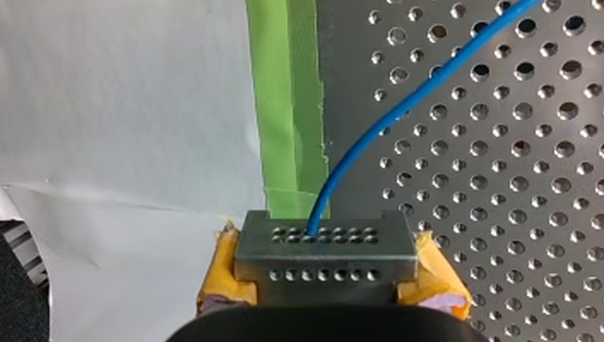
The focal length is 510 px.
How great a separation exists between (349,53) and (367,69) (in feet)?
0.040

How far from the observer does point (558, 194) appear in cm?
26.5

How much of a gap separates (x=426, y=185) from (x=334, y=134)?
2.37 inches

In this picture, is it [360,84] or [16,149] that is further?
[16,149]

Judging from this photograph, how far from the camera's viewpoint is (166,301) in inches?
16.80

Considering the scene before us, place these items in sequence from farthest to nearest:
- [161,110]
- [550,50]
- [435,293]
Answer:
[161,110] > [550,50] > [435,293]

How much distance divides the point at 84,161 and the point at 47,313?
20.8 centimetres

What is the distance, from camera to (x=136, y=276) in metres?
0.434

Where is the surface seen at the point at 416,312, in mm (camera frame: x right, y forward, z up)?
(19, 86, -24)

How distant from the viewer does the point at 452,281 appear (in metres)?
0.115

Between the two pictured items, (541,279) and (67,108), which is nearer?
(541,279)

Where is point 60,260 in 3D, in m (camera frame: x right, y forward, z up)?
(-0.223, 0.483, -0.083)

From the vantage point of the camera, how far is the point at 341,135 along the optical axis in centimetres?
29.5

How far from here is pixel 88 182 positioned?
0.415m

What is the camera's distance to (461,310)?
0.113 m

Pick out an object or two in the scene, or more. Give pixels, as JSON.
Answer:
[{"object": "blue cable", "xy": [396, 113]}]

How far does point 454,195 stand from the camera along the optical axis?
0.287 metres

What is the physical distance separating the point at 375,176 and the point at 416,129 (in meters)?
0.038
